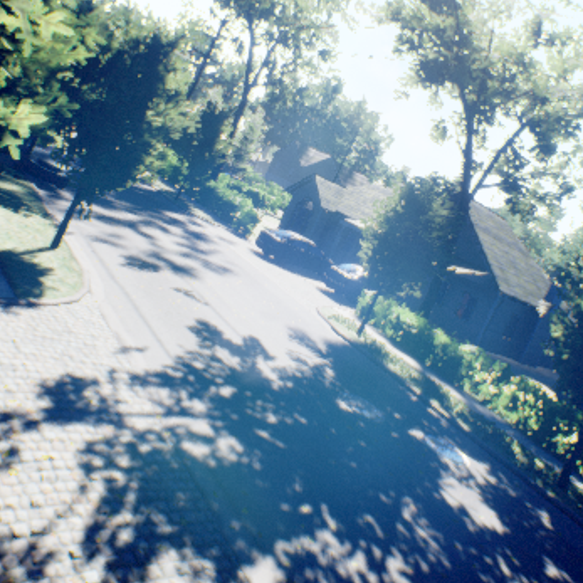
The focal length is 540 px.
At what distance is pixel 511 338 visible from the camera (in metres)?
31.7

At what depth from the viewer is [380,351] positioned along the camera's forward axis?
61.1 feet

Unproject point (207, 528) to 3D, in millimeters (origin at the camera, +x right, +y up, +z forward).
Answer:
(-942, -2677, 6955)

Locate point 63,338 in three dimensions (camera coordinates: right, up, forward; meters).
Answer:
(-3.85, -0.70, 9.75)

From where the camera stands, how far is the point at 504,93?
54.3 ft

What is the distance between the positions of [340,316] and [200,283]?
20.9 ft

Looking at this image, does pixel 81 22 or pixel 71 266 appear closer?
pixel 81 22

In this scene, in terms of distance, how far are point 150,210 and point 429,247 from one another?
44.9 feet

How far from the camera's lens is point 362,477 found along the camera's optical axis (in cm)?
991

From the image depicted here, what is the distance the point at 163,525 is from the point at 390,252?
13224mm

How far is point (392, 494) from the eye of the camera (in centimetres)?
983

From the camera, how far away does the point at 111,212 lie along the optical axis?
2134 centimetres

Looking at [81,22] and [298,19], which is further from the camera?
[298,19]

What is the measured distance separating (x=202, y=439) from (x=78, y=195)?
25.3 ft

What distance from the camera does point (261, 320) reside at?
53.8ft

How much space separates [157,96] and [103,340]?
6.13m

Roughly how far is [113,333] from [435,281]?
49.5 feet

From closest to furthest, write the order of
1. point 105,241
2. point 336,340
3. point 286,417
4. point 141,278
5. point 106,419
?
point 106,419 → point 286,417 → point 141,278 → point 105,241 → point 336,340

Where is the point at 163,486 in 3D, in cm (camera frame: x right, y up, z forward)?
(-154, -231, 729)

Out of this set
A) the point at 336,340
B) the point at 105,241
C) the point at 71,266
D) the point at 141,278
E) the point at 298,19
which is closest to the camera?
the point at 71,266

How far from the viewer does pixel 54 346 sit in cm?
935

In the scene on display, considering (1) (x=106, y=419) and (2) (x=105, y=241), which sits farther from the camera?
(2) (x=105, y=241)

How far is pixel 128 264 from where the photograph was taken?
15.8m
